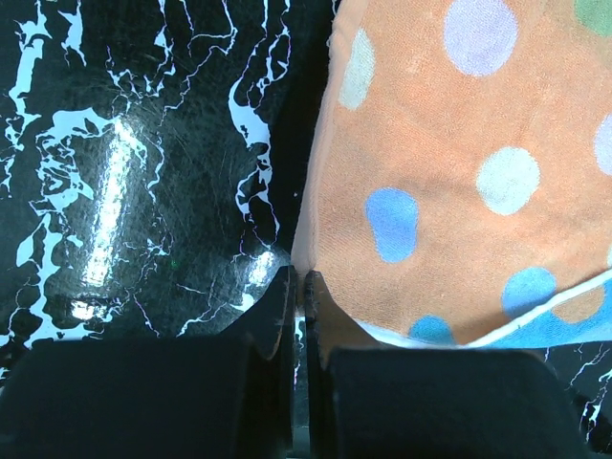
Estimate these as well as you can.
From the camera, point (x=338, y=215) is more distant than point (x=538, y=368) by 18.4 cm.
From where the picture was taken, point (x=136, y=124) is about 18.0 cm away.
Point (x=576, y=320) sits 27.5 cm from the camera.
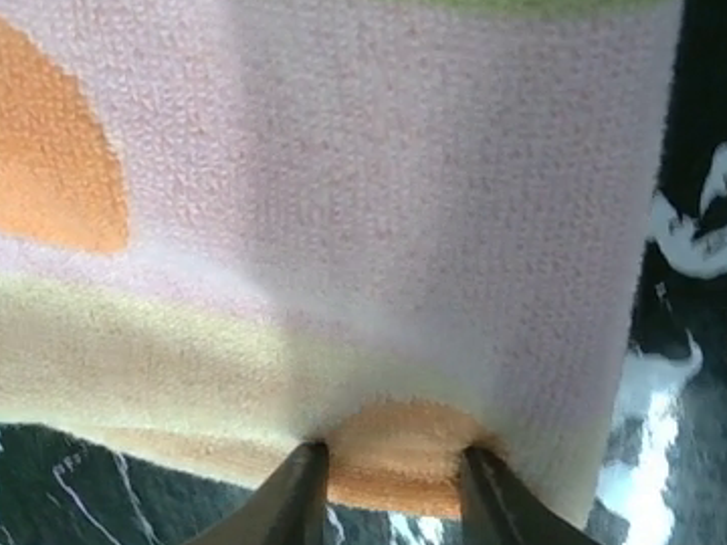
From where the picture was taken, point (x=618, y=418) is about 13.2 cm away.
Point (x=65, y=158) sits 13.1 cm from the camera.
